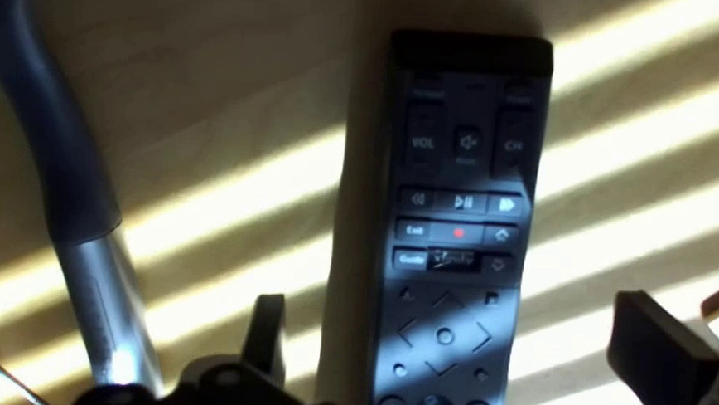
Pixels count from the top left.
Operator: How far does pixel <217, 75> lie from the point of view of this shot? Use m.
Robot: approx. 0.180 m
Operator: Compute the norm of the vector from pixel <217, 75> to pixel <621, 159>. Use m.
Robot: approx. 0.125 m
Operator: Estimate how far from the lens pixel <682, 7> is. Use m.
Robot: approx. 0.177 m
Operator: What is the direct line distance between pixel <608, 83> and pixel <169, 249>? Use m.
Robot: approx. 0.145 m
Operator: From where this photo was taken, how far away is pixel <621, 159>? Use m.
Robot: approx. 0.191 m
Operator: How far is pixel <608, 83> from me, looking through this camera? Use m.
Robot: approx. 0.183 m
